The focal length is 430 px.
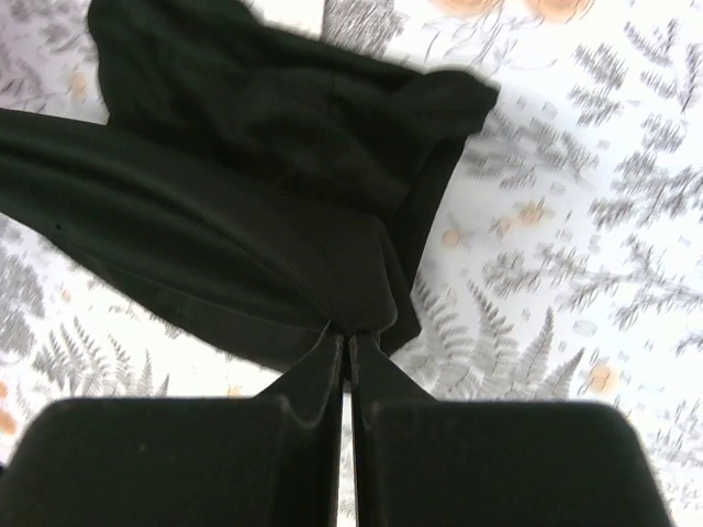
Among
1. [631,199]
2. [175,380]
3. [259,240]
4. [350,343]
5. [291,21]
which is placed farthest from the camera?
[175,380]

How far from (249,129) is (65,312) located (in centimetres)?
24.1

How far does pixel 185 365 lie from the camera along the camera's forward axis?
32.4 centimetres

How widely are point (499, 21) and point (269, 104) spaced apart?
0.12 meters

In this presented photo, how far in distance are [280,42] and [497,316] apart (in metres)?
0.19

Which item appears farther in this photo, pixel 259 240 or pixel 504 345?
pixel 504 345

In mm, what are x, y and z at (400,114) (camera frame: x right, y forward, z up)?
(24, 214, 76)

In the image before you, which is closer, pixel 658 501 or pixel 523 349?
pixel 658 501

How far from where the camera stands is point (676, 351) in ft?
0.70

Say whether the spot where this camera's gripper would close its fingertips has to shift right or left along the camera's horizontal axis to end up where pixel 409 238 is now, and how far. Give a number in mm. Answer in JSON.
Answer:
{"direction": "right", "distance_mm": 32}

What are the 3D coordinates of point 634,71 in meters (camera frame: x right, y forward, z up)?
(0.124, 0.187, 0.086)

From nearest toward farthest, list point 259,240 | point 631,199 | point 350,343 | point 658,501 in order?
point 658,501 → point 350,343 → point 259,240 → point 631,199

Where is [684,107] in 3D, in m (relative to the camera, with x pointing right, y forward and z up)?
(0.144, 0.185, 0.070)

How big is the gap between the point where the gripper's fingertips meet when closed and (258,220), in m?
0.05

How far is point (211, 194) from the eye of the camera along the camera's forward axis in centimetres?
16.5

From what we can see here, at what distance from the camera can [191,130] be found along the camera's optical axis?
25.0 centimetres

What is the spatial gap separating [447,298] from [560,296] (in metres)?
0.06

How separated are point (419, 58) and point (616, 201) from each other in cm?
11.8

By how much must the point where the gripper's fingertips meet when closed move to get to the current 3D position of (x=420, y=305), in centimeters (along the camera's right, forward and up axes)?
(4.1, 10.1, -0.2)

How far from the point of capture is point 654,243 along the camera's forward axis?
0.20 metres

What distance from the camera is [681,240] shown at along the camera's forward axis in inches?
7.83

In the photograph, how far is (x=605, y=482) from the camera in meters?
0.03

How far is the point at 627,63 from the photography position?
0.19 metres

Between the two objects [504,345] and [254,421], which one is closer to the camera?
[254,421]

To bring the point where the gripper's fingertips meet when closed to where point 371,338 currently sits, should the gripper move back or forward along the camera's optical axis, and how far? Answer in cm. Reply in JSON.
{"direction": "back", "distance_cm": 3.1}

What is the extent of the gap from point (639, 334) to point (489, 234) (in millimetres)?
90

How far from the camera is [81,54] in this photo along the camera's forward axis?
0.914ft
